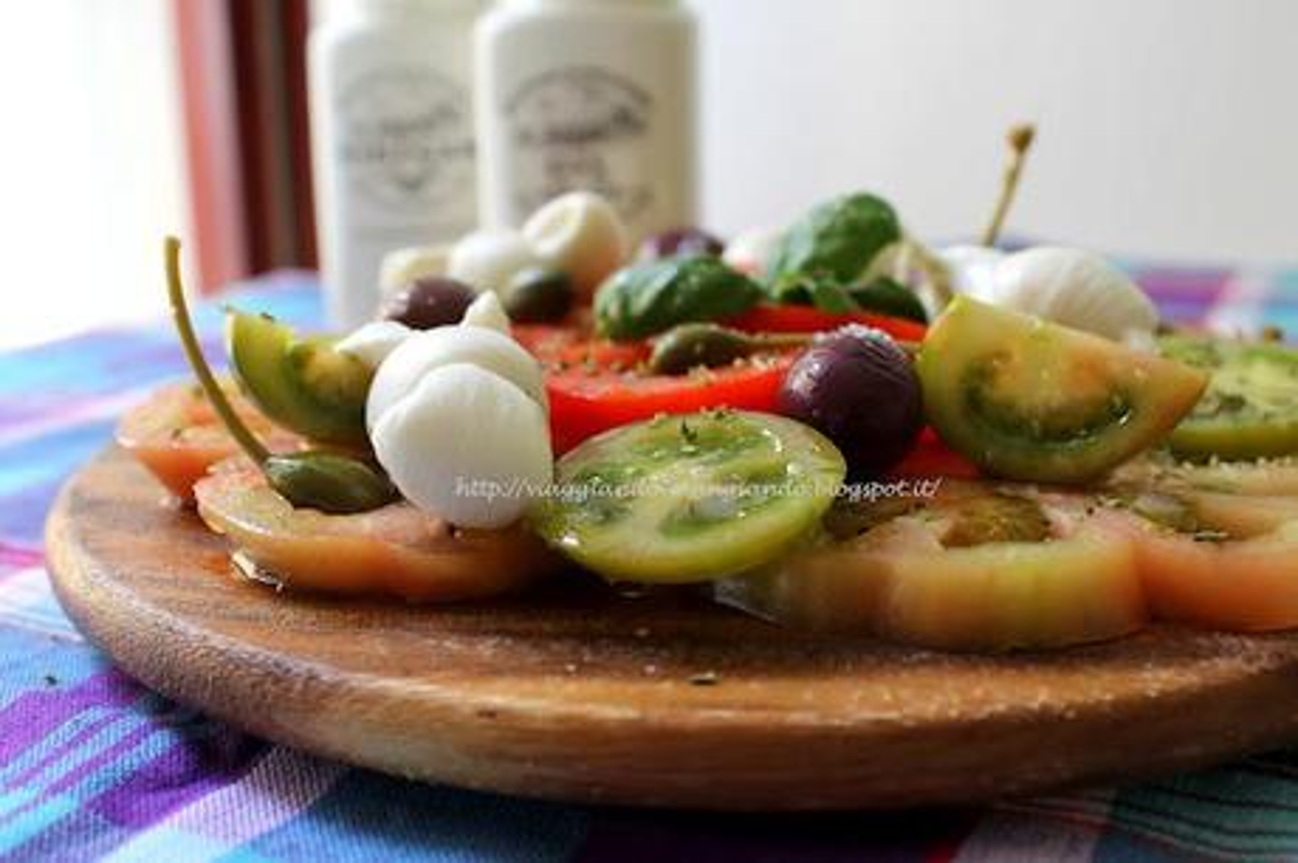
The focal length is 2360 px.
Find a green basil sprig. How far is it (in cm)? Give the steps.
Position in the image: (670, 297)
Edge pixels: (596, 308), (754, 283)
Size in the image = √((754 - 596)² + (308 - 283)²) = 160 px
Real size ≈ 2.8 cm
Distance = focal length · real size / size in the image = 2360 · 2.8 / 160 = 41.3 cm
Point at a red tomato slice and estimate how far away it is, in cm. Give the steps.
Position in the image: (365, 545)
Edge pixels: (198, 511), (554, 568)
Size in the image = √((554 - 198)² + (568 - 511)²) = 361 px
Real size ≈ 5.2 cm
Distance = focal length · real size / size in the image = 2360 · 5.2 / 361 = 34.0 cm
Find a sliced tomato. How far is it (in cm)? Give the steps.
Position in the image: (960, 579)
Edge pixels: (723, 585), (1135, 573)
Size in the image = √((1135 - 723)² + (585 - 573)²) = 412 px
Real size ≈ 5.6 cm
Distance = focal length · real size / size in the image = 2360 · 5.6 / 412 = 32.1 cm
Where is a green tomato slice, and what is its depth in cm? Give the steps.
Position in the image: (689, 497)
Edge pixels: (534, 523), (845, 469)
Size in the image = √((845 - 534)² + (523 - 469)²) = 316 px
Real size ≈ 4.4 cm
Distance = focal length · real size / size in the image = 2360 · 4.4 / 316 = 32.9 cm
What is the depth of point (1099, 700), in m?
0.30
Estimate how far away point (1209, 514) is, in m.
0.34
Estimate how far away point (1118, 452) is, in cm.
35.3
